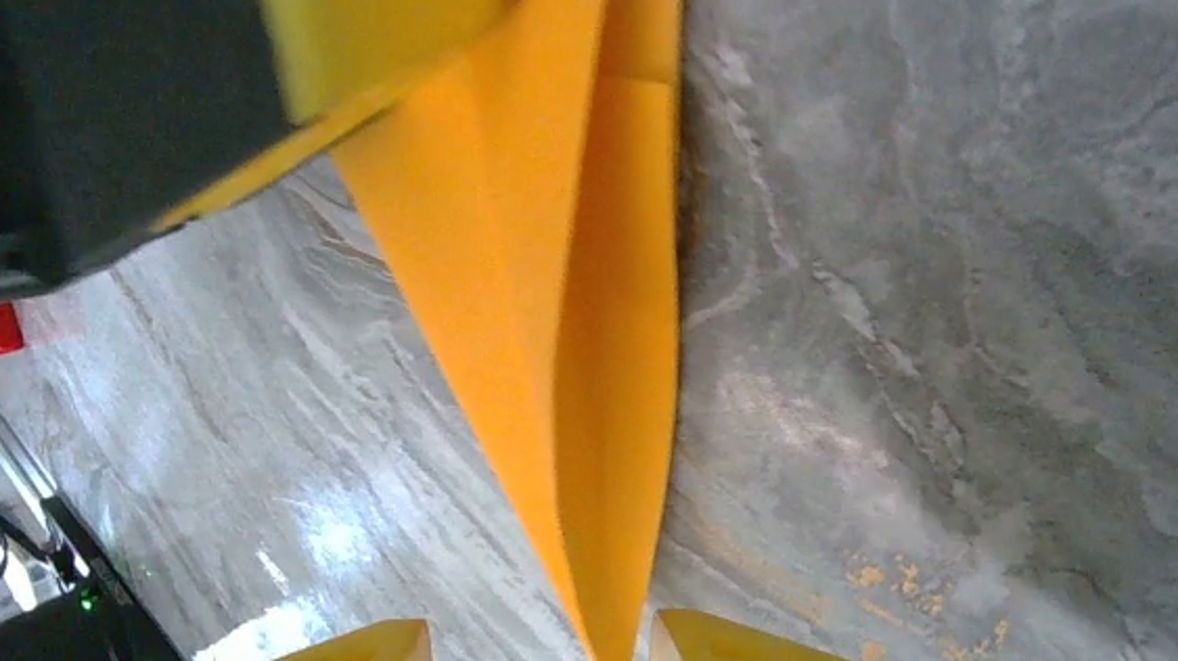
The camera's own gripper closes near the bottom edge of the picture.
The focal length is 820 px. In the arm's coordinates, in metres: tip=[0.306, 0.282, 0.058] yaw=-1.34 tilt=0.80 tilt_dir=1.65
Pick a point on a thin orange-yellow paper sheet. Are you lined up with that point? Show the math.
Thin orange-yellow paper sheet: pixel (515, 187)
Where the gripper would land if lowered straight down: (744, 513)
Error right in the picture ≈ -0.038 m
Error up in the picture ≈ 0.046 m
Picture right, in the arm's axes = (cos(yaw), sin(yaw)) = (cos(-1.34), sin(-1.34)) = (0.229, -0.973)
Picture up, in the arm's axes = (-sin(yaw), cos(yaw)) = (0.973, 0.229)
Move = error right × picture right + error up × picture up = -0.038 × (0.229, -0.973) + 0.046 × (0.973, 0.229) = (0.036, 0.048) m
Target = tip + move = (0.306, 0.282) + (0.036, 0.048) = (0.342, 0.330) m
Length of the move = √(0.036² + 0.048²) = 0.060 m
Lined up (within 0.02 m)? 0.060 ≥ 0.02, so no
